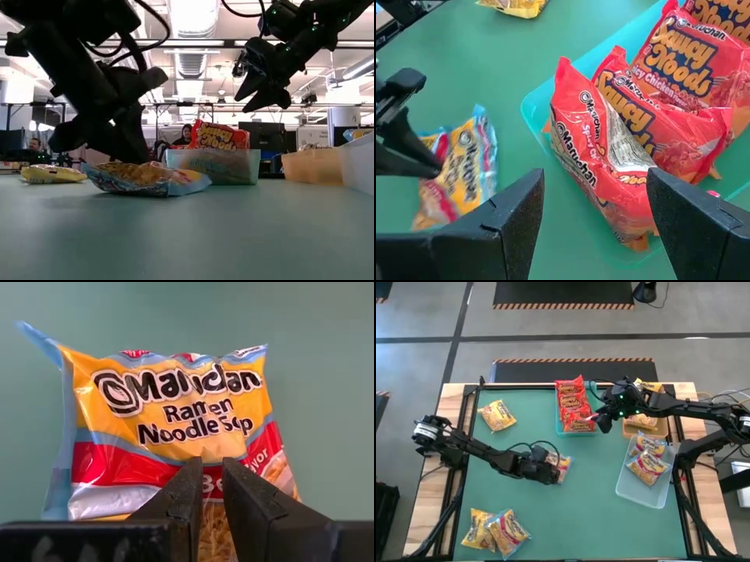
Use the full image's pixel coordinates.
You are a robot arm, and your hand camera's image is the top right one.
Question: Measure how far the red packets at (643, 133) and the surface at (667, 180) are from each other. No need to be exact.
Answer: About 13 centimetres

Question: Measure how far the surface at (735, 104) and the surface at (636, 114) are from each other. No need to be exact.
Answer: About 8 centimetres

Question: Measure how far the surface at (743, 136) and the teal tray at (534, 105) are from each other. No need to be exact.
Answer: About 21 centimetres

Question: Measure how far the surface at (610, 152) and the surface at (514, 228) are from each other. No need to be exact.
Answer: About 13 centimetres

